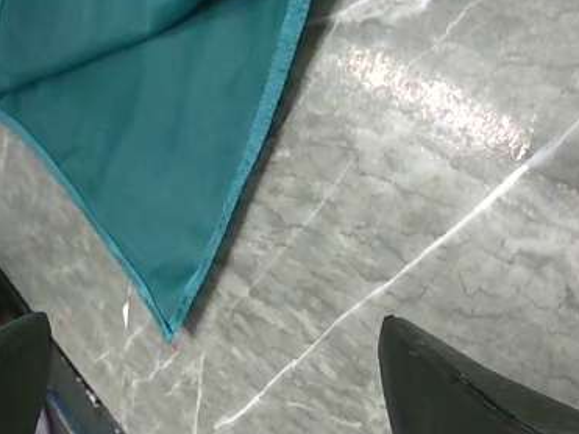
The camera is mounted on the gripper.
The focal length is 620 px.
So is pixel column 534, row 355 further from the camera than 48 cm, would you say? No.
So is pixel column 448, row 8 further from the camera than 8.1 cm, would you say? Yes.
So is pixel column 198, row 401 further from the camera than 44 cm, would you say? No.
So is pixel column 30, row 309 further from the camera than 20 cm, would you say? Yes.
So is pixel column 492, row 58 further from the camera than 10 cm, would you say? Yes.
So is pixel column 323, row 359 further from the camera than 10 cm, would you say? Yes.
